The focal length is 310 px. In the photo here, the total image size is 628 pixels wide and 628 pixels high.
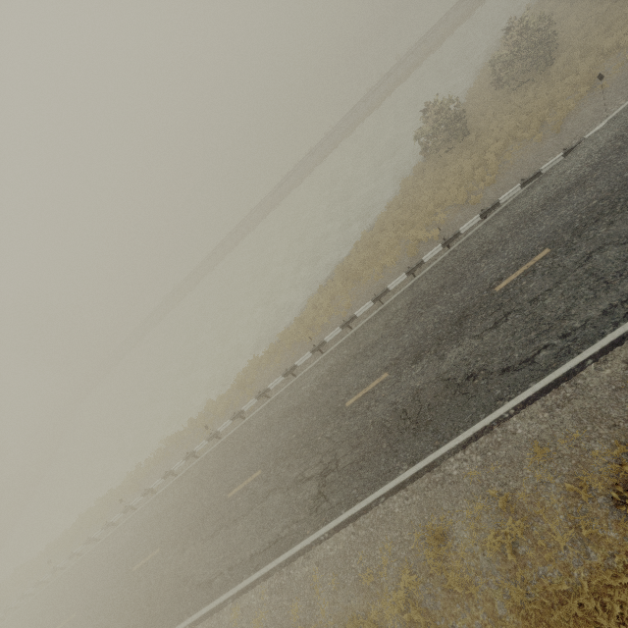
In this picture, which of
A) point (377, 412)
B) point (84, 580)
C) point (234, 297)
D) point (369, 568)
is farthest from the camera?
point (234, 297)

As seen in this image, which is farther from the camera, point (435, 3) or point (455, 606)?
point (435, 3)

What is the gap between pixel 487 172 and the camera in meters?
16.4

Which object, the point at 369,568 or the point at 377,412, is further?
the point at 377,412

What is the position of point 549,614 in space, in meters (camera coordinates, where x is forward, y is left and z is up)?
(6.84, -5.12, -6.55)

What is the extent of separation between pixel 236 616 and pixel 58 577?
1917cm

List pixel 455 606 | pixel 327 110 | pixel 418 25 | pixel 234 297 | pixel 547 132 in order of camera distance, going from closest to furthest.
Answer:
pixel 455 606 < pixel 547 132 < pixel 234 297 < pixel 418 25 < pixel 327 110

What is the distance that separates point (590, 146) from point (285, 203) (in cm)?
3125

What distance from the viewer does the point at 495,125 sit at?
58.6 ft

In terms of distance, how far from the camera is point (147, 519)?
1828 centimetres

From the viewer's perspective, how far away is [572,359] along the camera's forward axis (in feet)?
29.5

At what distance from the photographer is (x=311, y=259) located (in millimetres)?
25312

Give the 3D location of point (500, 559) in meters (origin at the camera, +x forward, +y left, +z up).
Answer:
(7.74, -4.61, -6.06)

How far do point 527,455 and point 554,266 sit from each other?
253 inches

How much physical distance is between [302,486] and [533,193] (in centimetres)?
1543

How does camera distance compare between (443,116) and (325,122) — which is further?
(325,122)

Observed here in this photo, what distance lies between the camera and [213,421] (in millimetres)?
20141

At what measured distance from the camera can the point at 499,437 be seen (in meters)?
9.21
